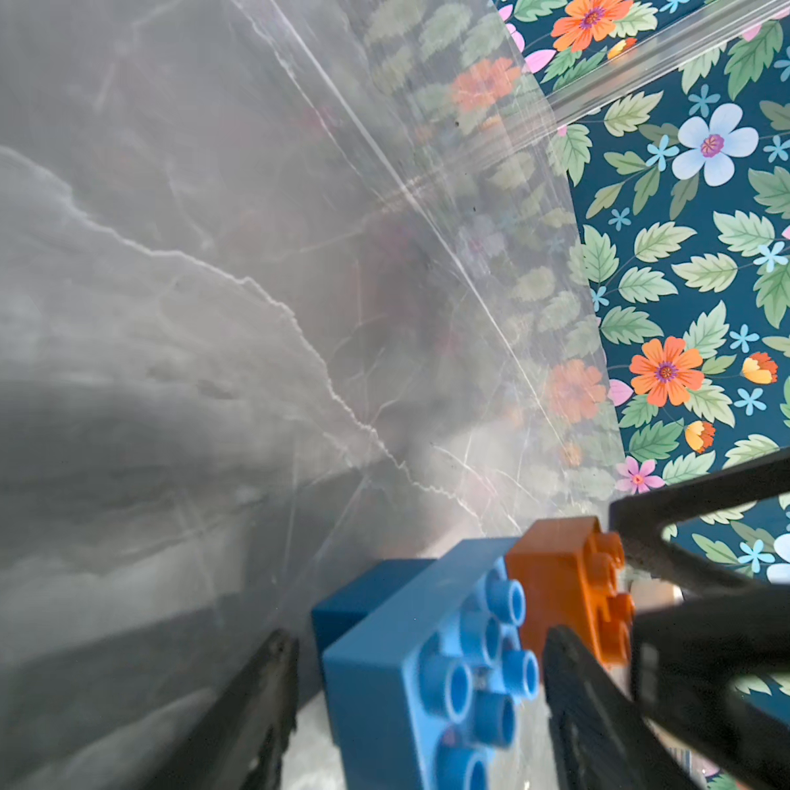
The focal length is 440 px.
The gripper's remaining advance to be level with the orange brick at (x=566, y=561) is 0.5 inches.
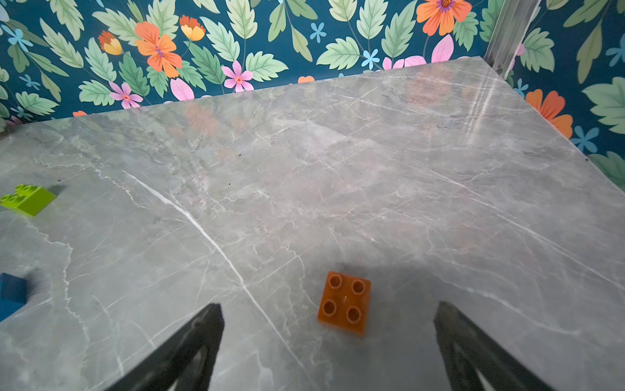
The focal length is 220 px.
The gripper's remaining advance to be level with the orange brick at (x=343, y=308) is 1.4 inches.
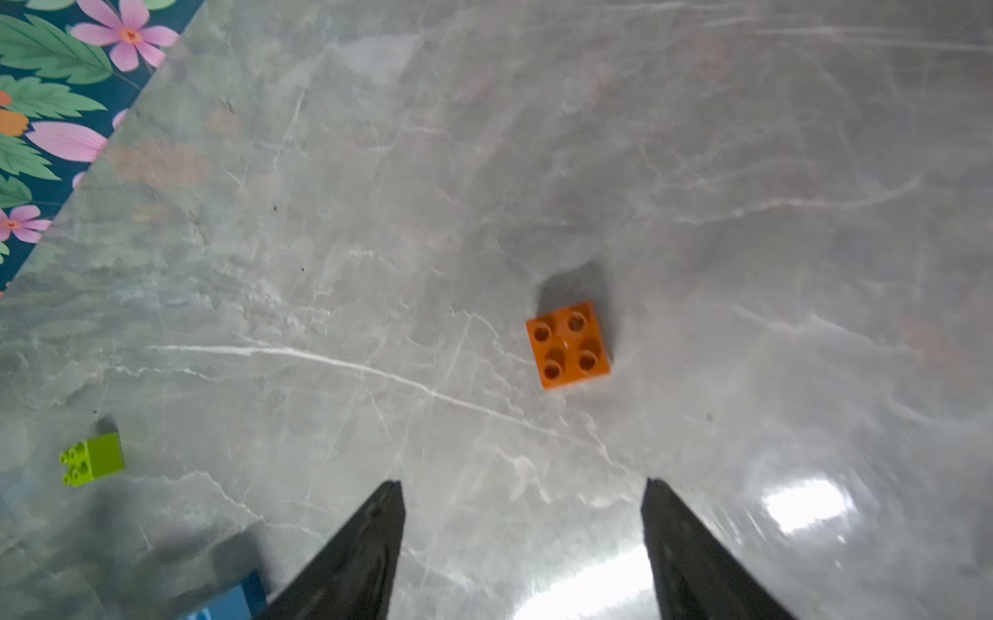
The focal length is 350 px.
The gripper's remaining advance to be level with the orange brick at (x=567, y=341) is 2.8 inches.
